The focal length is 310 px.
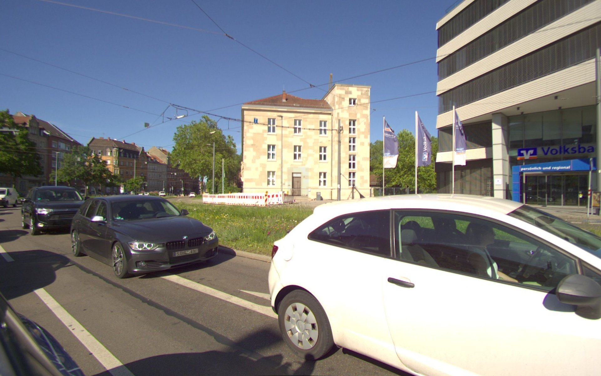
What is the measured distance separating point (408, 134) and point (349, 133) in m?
25.2

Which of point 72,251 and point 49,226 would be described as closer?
point 72,251

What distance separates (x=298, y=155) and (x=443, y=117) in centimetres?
1905

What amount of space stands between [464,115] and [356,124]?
47.5ft

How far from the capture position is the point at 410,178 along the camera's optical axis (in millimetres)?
63520

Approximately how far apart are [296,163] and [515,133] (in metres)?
24.5

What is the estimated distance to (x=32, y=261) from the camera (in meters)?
6.75

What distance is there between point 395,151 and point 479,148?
12704 millimetres

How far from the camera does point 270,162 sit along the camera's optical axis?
42.0 meters

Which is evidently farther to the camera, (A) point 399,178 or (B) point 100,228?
(A) point 399,178

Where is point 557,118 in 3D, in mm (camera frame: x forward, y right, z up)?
(27177, 22814, 5736)

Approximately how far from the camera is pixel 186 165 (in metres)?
60.8

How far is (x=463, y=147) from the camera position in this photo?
21399 millimetres

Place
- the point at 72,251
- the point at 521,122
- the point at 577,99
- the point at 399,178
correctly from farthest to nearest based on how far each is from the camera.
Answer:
the point at 399,178 > the point at 521,122 > the point at 577,99 > the point at 72,251

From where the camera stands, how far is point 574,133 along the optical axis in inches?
1039

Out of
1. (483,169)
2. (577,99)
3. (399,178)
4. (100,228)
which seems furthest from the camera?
(399,178)

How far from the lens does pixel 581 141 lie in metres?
25.7

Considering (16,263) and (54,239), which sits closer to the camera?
(16,263)

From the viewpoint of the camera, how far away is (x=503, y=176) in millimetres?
28352

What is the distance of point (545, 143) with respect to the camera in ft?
89.9

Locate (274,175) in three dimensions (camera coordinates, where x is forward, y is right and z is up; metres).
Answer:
(42.76, -2.96, 1.49)

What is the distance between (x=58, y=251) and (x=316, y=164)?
1442 inches

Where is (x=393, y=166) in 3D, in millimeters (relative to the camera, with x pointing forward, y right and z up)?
(24351, 7637, 1571)
